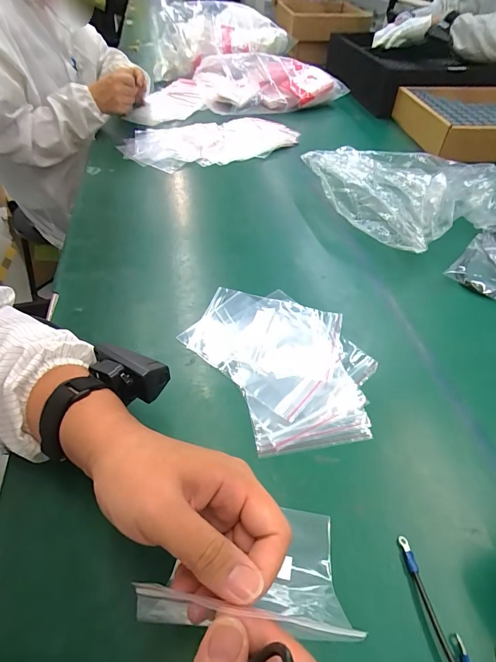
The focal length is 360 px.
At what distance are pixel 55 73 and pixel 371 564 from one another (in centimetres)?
114.5

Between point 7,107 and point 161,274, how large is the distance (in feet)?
1.854

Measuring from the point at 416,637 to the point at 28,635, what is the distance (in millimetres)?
275

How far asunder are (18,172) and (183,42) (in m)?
0.804

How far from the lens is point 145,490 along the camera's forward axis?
0.202 m

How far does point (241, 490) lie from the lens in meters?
0.218

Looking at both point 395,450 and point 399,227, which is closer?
point 395,450

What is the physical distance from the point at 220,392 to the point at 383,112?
1.229 m

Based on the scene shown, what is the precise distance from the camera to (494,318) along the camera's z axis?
1.596ft

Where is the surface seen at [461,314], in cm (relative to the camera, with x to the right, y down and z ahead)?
(29.7, -2.3, 49.5)

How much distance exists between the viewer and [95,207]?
646mm

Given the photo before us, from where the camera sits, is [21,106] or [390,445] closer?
[390,445]

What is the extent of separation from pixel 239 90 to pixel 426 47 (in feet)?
1.797

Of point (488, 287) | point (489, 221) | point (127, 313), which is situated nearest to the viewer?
point (127, 313)

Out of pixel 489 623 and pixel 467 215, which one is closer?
pixel 489 623

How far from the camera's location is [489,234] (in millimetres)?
603

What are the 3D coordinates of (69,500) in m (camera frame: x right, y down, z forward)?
(-0.148, 0.141, 0.296)

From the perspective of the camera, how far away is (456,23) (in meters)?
0.896

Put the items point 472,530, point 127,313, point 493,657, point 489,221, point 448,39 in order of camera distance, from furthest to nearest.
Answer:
1. point 448,39
2. point 489,221
3. point 127,313
4. point 472,530
5. point 493,657

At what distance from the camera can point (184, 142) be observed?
83.8cm

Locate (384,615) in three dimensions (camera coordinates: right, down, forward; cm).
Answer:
(10.2, 21.3, 26.7)

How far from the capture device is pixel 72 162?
37.23 inches

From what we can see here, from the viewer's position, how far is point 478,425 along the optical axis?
0.380 m
